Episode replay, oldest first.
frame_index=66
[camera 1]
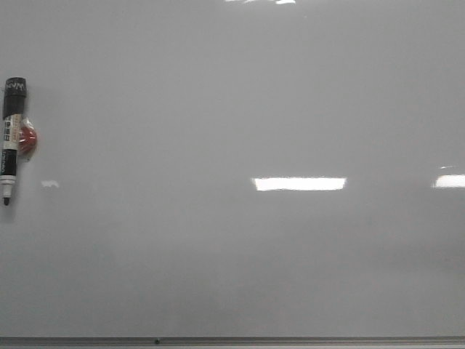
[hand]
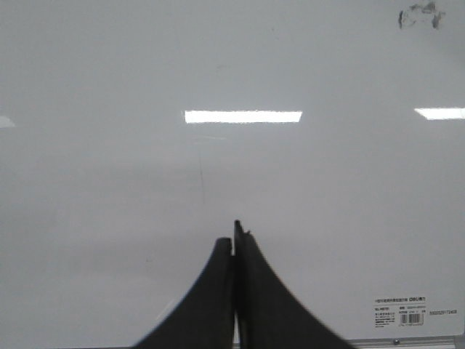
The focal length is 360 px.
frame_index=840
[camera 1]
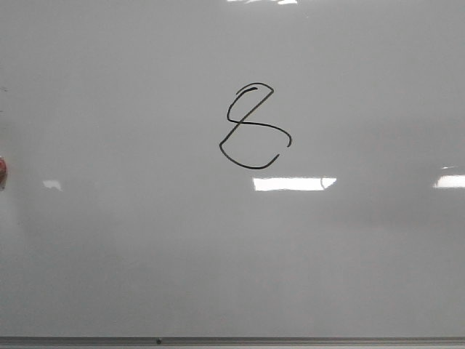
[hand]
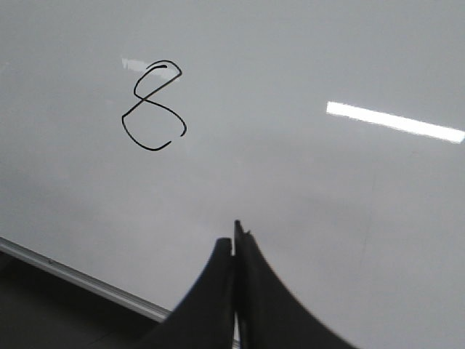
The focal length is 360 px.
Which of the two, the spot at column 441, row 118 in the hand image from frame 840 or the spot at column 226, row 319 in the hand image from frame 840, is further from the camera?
The spot at column 441, row 118 in the hand image from frame 840

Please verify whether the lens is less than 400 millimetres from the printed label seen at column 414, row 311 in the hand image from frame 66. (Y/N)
Y

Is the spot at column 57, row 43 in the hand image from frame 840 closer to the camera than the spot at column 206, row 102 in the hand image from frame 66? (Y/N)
N

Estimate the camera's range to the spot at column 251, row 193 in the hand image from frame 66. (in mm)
310 millimetres

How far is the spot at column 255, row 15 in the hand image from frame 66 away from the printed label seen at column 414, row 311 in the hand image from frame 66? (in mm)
295 millimetres

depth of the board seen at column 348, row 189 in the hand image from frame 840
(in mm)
343 millimetres

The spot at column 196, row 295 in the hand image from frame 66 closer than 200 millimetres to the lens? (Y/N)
Y

